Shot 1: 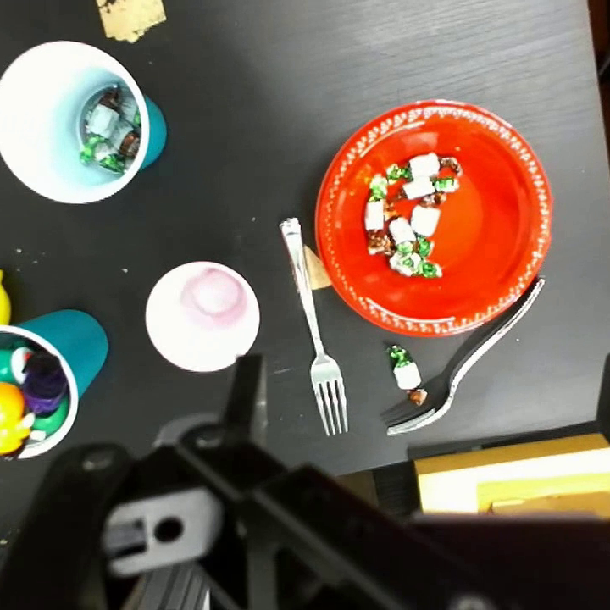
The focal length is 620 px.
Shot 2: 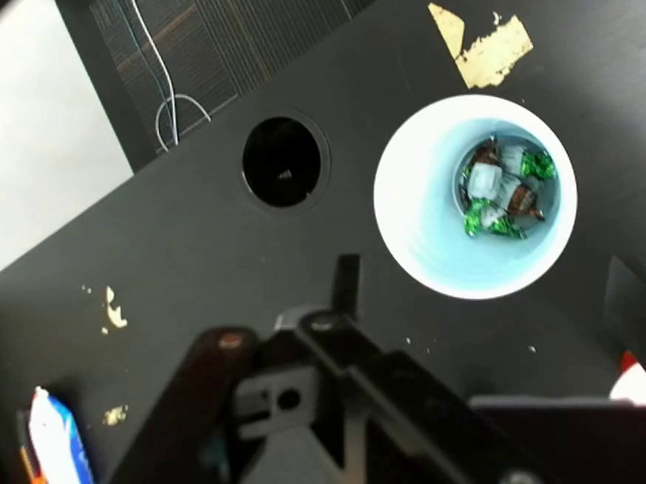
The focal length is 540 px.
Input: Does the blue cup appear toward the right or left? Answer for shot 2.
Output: right
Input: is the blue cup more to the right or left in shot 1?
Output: left
